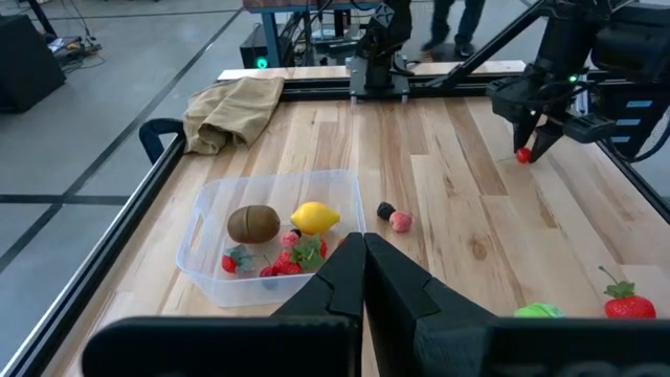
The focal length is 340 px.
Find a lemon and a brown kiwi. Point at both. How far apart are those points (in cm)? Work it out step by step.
Lemon: pixel (313, 218), depth ≈ 42.8 cm
Brown kiwi: pixel (253, 222), depth ≈ 42.7 cm
Difference in the image plane ≈ 7.5 cm
Depth difference = 42.8 − 42.7 = 0.1 cm
Straight-line distance = √(difference in the image plane² + depth difference²) = √(7.5² + 0.1²) = 7.5 cm
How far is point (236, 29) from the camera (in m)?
3.834
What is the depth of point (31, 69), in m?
2.706
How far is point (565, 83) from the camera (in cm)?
43.8
